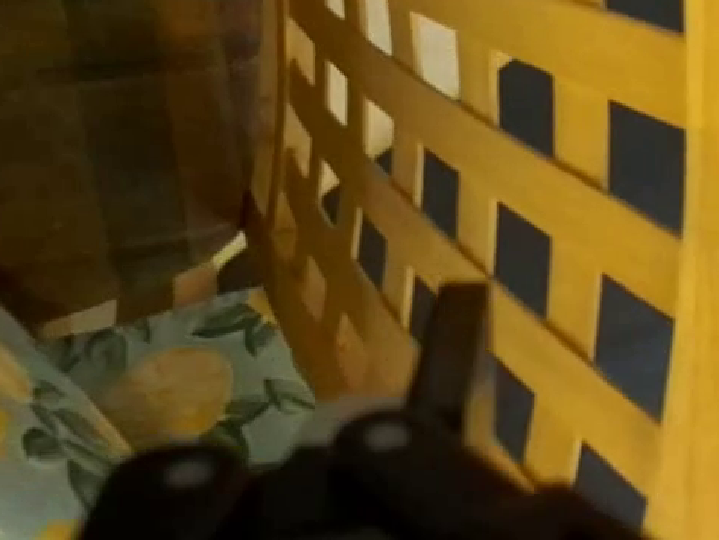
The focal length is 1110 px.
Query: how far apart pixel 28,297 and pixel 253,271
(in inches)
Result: 5.2 in
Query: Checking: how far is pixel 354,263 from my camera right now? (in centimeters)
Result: 54.9 cm
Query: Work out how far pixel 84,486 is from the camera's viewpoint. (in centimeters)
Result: 51.8 cm
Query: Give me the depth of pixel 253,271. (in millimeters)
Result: 759 mm
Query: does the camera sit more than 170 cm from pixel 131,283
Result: no
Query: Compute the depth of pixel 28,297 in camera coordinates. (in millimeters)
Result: 732 mm
